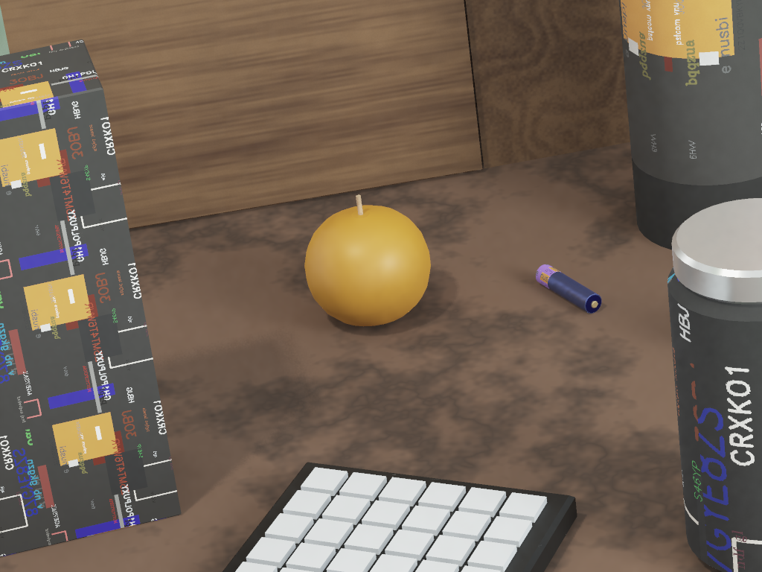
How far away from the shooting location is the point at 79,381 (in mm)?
1144

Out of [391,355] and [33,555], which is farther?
[391,355]

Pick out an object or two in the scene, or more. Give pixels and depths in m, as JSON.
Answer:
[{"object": "battery", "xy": [568, 288], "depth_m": 1.312}]

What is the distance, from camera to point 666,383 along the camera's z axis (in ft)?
4.062

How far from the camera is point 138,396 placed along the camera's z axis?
45.43 inches

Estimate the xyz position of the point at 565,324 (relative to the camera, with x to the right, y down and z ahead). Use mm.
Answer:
(92, 19, 1299)

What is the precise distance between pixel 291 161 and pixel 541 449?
307mm

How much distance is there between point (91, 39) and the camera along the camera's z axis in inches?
54.83

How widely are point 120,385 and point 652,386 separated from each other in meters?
0.258

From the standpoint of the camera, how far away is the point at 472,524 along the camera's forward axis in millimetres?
1121

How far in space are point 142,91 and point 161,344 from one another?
15.7 cm

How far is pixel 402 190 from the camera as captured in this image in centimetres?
145.4

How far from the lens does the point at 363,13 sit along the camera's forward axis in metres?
1.407

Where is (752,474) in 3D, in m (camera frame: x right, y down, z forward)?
(0.150, 0.076, 1.056)

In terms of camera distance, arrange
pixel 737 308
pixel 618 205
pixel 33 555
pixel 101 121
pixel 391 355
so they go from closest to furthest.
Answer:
pixel 737 308 < pixel 101 121 < pixel 33 555 < pixel 391 355 < pixel 618 205

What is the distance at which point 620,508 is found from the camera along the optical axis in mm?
1149

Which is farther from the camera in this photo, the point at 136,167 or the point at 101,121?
the point at 136,167

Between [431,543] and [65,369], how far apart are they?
0.177 meters
